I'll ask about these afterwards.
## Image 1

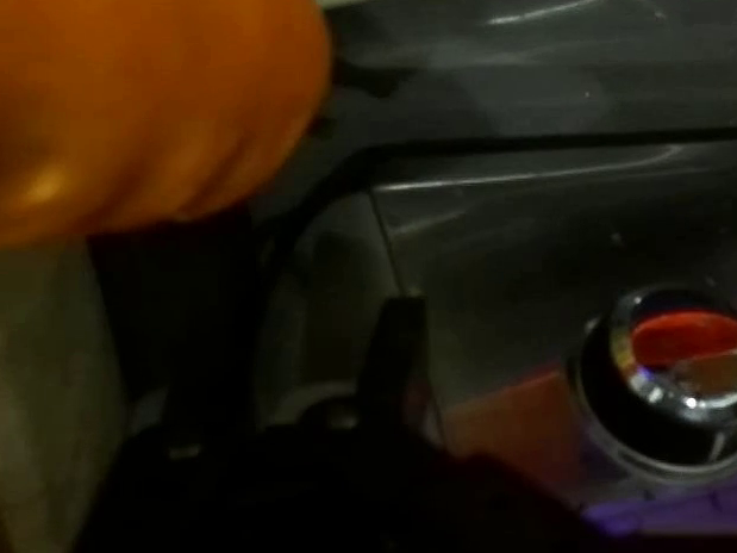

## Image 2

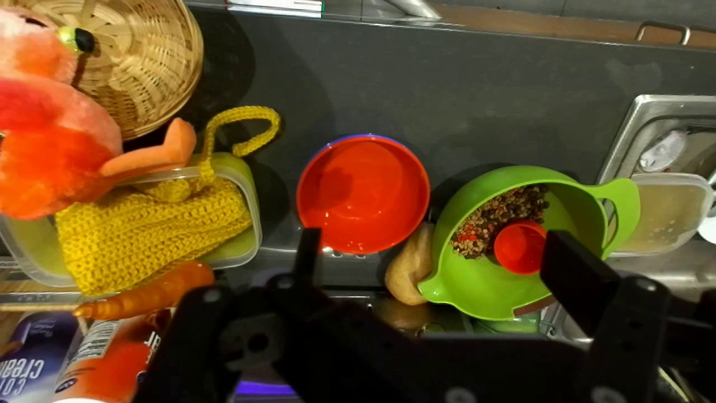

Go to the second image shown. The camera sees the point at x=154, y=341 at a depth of 16.8 in.
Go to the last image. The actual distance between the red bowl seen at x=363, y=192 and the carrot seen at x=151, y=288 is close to 9.3 in.
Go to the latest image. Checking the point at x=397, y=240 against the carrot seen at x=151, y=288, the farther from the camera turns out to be the point at x=397, y=240.
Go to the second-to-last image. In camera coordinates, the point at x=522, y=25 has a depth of 8.6 in.
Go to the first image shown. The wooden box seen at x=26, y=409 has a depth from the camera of 6.0 in.
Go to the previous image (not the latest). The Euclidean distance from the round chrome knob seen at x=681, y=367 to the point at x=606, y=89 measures 4.3 in.
